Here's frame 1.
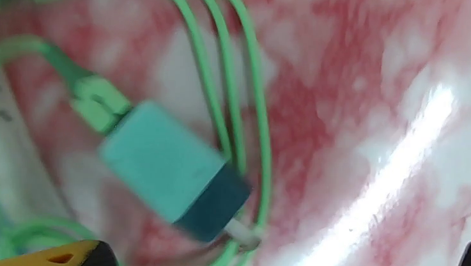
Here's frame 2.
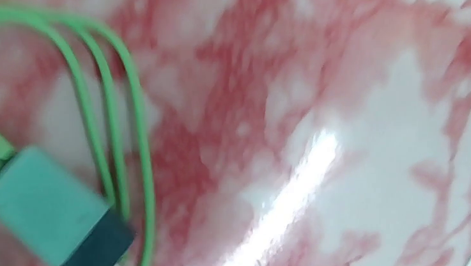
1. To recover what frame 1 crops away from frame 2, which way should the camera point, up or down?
up
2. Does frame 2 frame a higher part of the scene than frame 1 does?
yes
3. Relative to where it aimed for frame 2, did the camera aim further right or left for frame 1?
left
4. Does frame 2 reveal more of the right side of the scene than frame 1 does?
yes
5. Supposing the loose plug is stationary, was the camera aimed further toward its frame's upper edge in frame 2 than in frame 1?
yes
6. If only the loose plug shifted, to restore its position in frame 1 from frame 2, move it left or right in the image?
right
